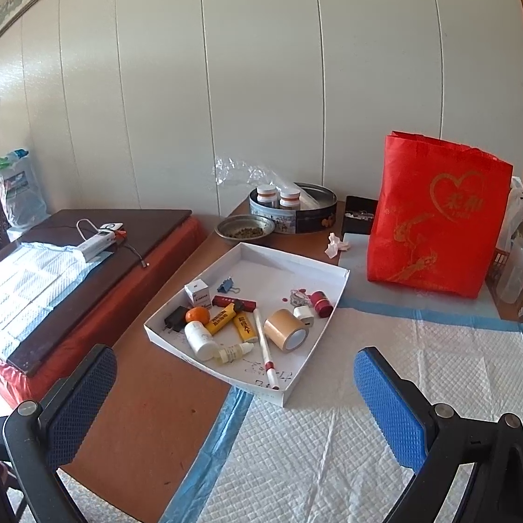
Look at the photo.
measured depth of the white tray (centimetres): 54.0
breadth of the tan tape roll (centimetres): 6.6
deeper object, the small white box vs the white bottle: small white box
